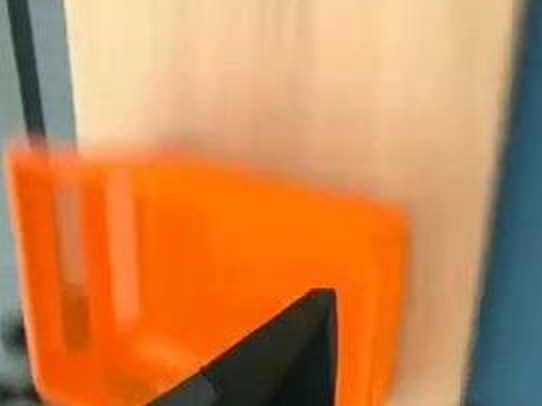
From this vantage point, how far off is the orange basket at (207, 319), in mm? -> 310mm
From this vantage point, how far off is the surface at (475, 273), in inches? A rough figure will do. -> 9in
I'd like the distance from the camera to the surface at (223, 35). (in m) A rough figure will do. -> 0.27m
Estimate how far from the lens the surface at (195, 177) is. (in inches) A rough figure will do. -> 11in
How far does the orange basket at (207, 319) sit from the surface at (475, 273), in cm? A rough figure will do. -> 13cm
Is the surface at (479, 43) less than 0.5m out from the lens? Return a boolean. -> true
